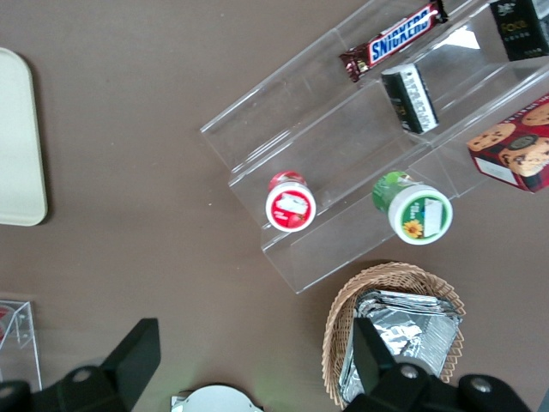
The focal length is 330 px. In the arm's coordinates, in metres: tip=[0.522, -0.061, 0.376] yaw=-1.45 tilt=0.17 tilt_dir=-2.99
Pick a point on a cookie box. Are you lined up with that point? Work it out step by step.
Cookie box: at (509, 152)
Going straight down, the gripper lands at: (268, 196)
Gap right in the picture ~ 0.226 m
Gap up in the picture ~ 0.049 m
Picture right, in the arm's axes = (cos(yaw), sin(yaw)) = (cos(-1.45), sin(-1.45)) = (0.121, -0.993)
Picture up, in the arm's axes = (-sin(yaw), cos(yaw)) = (0.993, 0.121)
Move = gap right * picture right + gap up * picture up = 0.226 * (0.121, -0.993) + 0.049 * (0.993, 0.121) = (0.076, -0.218) m
New position = tip + move = (0.522, -0.061) + (0.076, -0.218) = (0.598, -0.279) m
Length of the move = sqrt(0.076**2 + (-0.218)**2) = 0.231 m
Lined up (within 0.02 m)? 0.231 >= 0.02, so no
